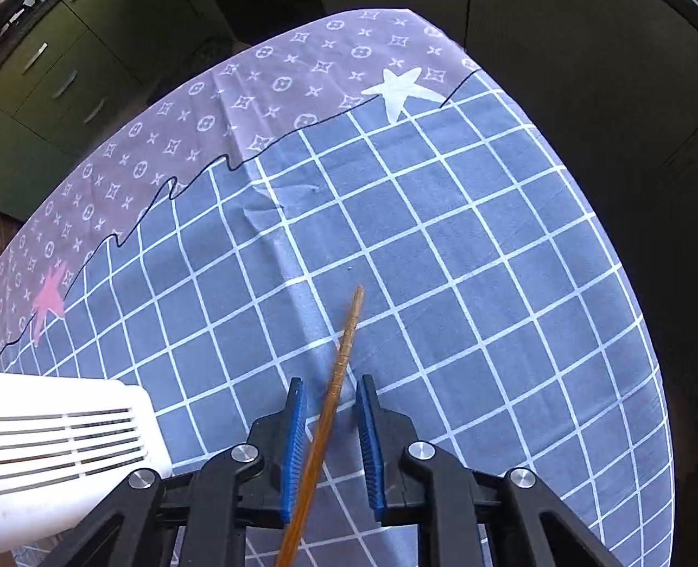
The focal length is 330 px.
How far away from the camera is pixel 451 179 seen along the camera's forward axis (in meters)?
0.14

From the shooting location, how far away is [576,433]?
109mm

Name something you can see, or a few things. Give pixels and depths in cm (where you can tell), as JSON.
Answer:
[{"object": "white utensil holder", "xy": [20, 440]}, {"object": "single chopstick", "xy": [337, 372], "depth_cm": 12.7}, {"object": "checked tablecloth", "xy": [465, 254], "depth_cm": 13.3}]

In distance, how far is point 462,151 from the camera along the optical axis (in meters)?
0.14

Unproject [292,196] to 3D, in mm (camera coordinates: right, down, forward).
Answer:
(-26, -41, 150)

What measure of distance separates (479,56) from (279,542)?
715 millimetres

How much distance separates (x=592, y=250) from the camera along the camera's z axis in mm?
125

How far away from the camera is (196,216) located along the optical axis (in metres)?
0.16

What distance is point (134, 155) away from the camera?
0.18 meters

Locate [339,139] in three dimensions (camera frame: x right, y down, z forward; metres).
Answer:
(-0.004, -0.071, 0.155)

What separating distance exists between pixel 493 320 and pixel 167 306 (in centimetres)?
14.9

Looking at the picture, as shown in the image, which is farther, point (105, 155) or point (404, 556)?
point (105, 155)

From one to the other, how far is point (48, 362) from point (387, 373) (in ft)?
0.72

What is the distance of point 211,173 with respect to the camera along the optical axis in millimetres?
161

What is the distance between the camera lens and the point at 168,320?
145 mm

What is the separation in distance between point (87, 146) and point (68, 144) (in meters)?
0.11

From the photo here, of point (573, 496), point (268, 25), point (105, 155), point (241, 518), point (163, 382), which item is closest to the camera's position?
point (241, 518)

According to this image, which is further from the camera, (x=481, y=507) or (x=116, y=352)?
(x=116, y=352)
